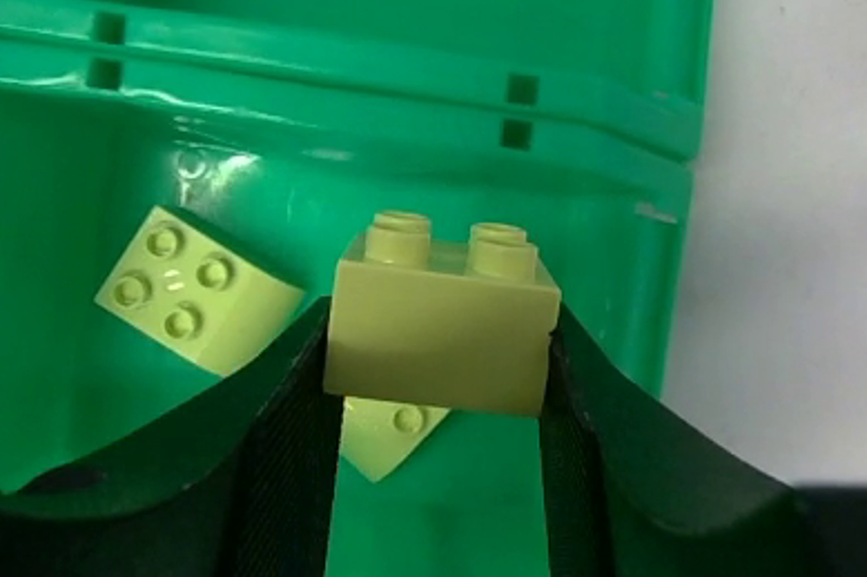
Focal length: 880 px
Question: Scanning the photo from top to bottom, do you reach the yellow lego @ (444, 326) before the yellow-green lego @ (384, 433)?
a) no
b) yes
Answer: b)

Question: If the image is covered over from the top downward, is the yellow-green lego @ (384, 433) hidden before the yellow lego @ (444, 326)?
a) no
b) yes
Answer: a)

